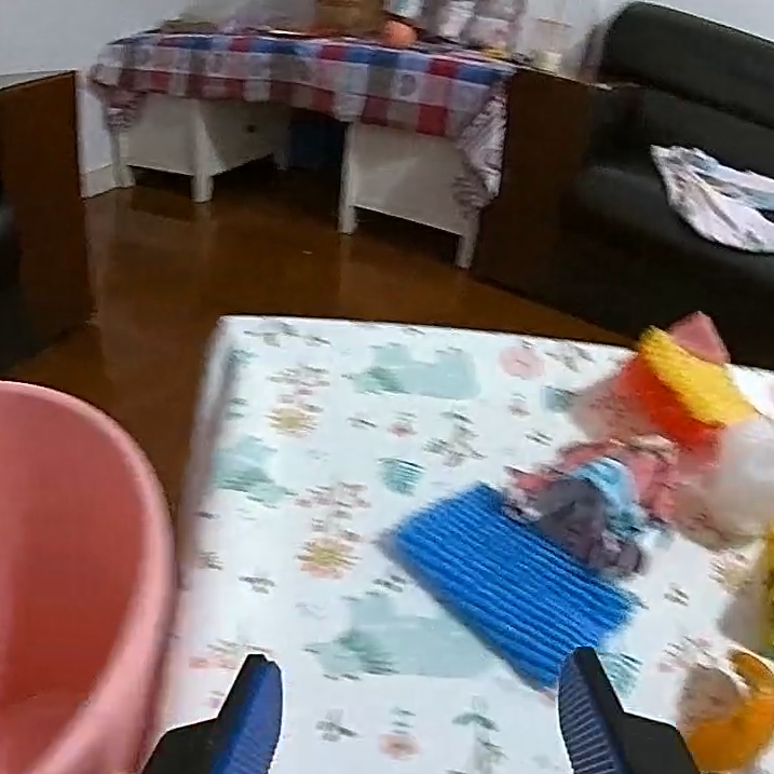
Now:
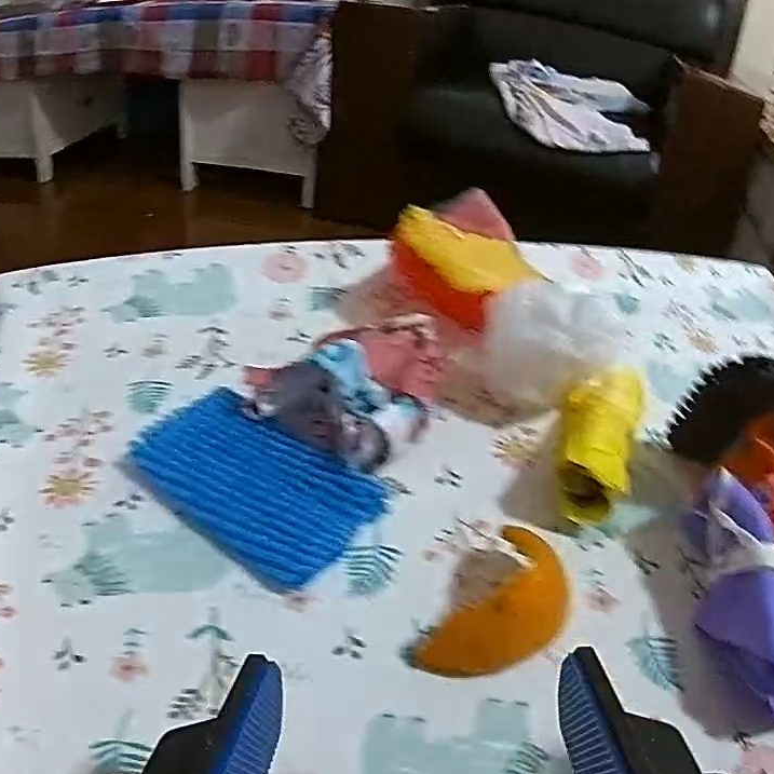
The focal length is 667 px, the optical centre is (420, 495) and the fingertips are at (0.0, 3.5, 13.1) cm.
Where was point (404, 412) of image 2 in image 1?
[656, 536]
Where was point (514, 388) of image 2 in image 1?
[737, 518]
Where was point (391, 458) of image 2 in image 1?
[635, 574]
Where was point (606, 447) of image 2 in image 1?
out of view
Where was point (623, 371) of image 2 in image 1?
out of view
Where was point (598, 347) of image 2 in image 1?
out of view
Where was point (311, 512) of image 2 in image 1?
[568, 616]
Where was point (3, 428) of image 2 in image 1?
[255, 485]
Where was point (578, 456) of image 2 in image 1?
out of view
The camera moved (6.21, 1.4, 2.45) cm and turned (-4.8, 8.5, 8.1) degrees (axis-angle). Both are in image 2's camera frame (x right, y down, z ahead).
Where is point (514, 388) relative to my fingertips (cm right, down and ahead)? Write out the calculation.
In image 1: (737, 518)
Lens distortion: too large to triangulate
Depth by eye ≈ 27.9 cm
Right of the camera = (x - centre x) · depth / focal length = (514 - 420) · 27.9 / 667 = 3.9 cm
Down from the camera = (y - centre y) · depth / focal length = (388 - 495) · 27.9 / 667 = -4.5 cm
From the fingertips = (right, down, depth) - fingertips = (3.9, -4.5, 27.9) - (0.0, 3.5, 13.1) = (3.9, -8.0, 14.8) cm
Between the fingers? no
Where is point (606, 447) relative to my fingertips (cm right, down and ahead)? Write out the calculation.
In image 1: out of view, so can't triangulate
Depth by eye ≈ 24.4 cm
Right of the camera ≈ 7.0 cm
Down from the camera ≈ -1.8 cm
From the fingertips = (right, down, depth) - fingertips = (7.0, -1.8, 24.4) - (0.0, 3.5, 13.1) = (7.0, -5.3, 11.3) cm
Between the fingers? no
